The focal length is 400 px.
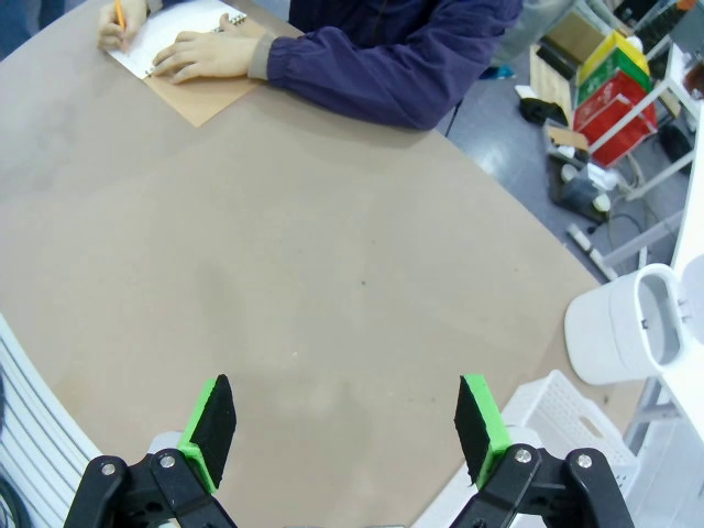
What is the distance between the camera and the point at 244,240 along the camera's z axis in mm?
439

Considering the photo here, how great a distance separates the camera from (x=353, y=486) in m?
0.381

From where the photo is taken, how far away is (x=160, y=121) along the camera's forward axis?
18.23 inches

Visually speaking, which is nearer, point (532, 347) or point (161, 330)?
point (161, 330)

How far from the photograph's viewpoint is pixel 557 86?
1926 millimetres

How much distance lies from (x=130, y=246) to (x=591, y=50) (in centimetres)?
271.7

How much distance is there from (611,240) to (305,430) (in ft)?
6.327

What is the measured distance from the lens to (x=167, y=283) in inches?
16.01

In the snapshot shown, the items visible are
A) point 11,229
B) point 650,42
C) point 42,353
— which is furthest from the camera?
point 650,42

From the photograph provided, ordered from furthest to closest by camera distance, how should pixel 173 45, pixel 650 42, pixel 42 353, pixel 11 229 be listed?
pixel 650 42, pixel 173 45, pixel 11 229, pixel 42 353

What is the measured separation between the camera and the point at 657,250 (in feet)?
5.915

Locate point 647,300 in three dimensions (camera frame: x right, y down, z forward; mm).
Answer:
(405, 38, 442)

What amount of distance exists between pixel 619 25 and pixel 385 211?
2720mm

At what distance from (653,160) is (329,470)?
2.772 meters

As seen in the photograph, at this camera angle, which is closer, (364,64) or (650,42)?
(364,64)

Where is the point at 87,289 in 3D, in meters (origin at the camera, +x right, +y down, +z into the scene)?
(-0.300, 0.019, 0.383)

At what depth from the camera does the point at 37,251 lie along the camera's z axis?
380 millimetres

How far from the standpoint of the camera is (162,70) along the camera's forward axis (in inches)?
18.51

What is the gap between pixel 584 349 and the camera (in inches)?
17.58

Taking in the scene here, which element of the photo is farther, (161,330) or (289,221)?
(289,221)

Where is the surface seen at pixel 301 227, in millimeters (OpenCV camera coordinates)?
(-58, -53, 458)

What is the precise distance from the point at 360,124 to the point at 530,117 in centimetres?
167.0

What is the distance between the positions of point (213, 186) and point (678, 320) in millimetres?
618
